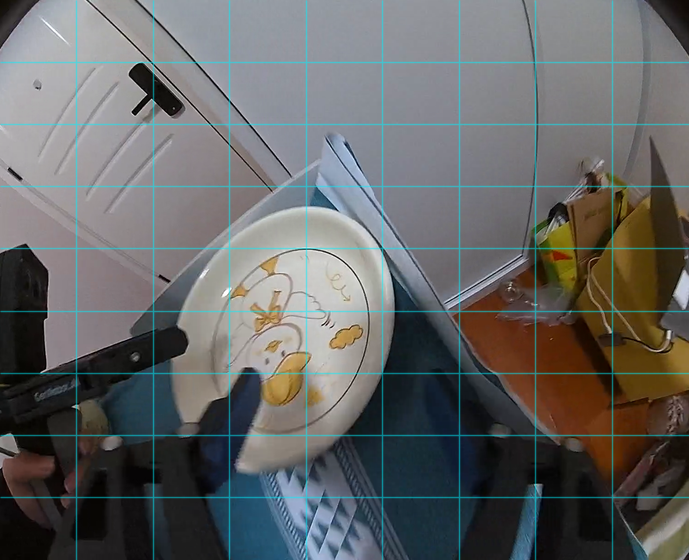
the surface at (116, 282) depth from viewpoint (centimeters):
96
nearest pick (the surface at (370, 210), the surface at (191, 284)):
surface at (370, 210)
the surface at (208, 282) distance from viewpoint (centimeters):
20
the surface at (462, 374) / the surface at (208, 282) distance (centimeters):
19
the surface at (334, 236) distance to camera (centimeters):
16
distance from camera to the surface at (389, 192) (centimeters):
42
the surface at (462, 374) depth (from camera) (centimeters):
12
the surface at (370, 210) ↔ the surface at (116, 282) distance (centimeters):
132
